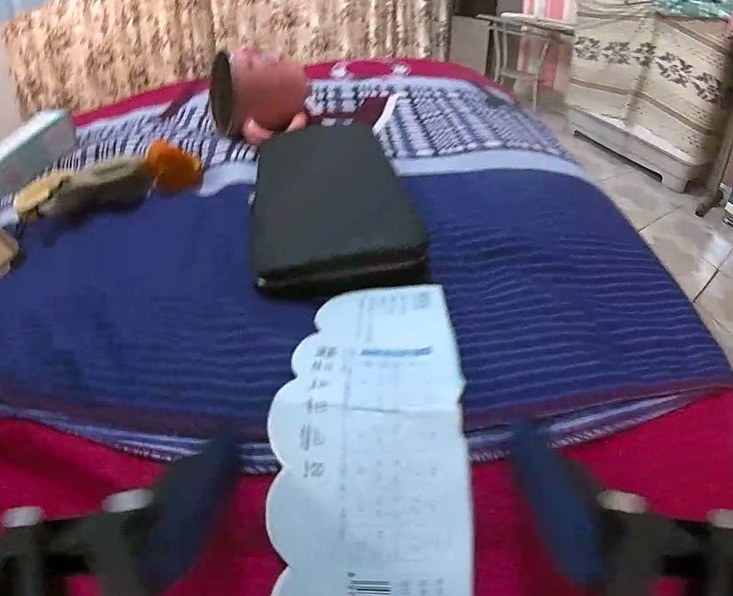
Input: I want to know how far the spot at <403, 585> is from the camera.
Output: 3.3 in
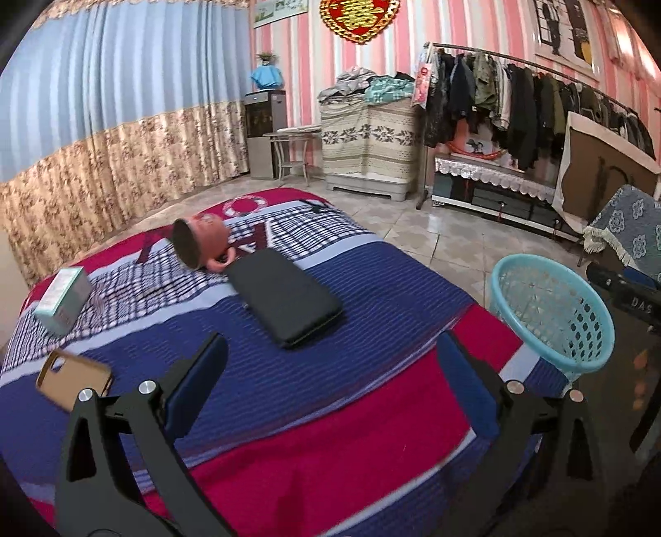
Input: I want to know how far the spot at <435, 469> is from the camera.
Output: 5.0 in
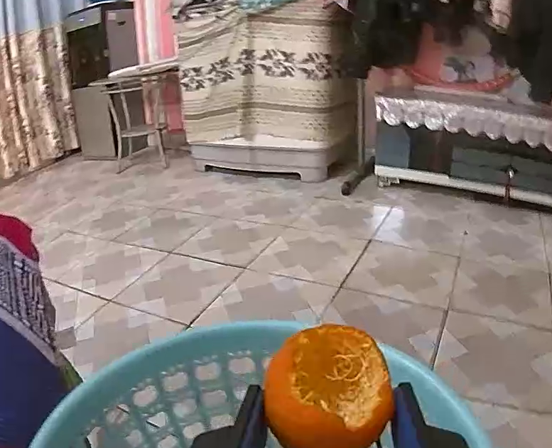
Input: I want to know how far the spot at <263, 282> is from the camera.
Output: 49.7 in
